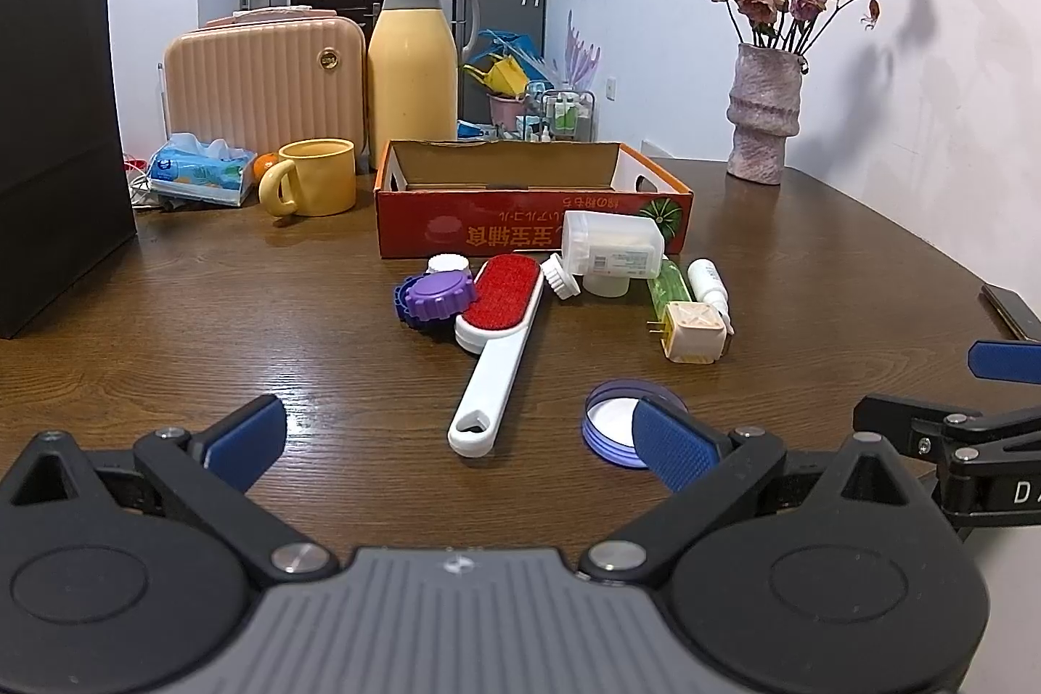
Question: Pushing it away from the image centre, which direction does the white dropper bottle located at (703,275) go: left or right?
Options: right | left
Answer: right

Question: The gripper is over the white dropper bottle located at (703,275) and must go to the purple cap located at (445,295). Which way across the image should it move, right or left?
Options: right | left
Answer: left

